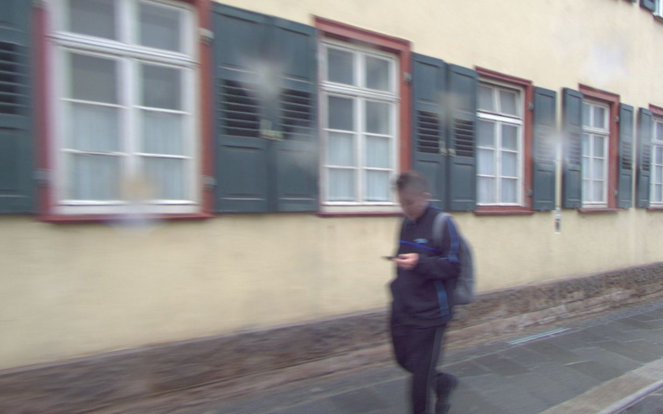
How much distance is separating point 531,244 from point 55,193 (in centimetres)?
494

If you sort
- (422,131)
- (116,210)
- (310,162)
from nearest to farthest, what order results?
(116,210) < (310,162) < (422,131)

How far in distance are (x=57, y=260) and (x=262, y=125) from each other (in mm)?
1618

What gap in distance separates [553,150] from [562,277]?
1647 mm

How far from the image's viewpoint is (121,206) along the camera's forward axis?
3.30 meters

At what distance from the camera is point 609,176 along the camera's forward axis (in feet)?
22.3

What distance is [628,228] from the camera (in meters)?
6.89

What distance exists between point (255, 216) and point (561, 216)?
14.0ft

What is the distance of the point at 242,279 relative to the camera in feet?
12.0

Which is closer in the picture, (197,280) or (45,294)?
(45,294)

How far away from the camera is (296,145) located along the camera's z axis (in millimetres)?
3825

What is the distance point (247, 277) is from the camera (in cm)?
367

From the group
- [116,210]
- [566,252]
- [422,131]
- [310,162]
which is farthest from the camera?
[566,252]

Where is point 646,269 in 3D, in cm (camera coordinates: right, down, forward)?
(507, 96, 708)

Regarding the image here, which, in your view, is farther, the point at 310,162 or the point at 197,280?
the point at 310,162

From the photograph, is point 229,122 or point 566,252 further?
point 566,252

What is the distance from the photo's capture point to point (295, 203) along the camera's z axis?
3.84 m

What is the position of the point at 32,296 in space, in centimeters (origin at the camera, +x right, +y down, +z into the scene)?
(-178, 52, 292)

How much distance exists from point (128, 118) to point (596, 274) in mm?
6122

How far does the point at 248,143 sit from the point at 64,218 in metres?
1.30

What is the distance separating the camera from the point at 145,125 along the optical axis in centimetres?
349

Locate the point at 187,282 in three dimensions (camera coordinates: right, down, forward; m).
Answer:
(-1.03, 0.53, 3.44)

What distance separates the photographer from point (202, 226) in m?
3.51
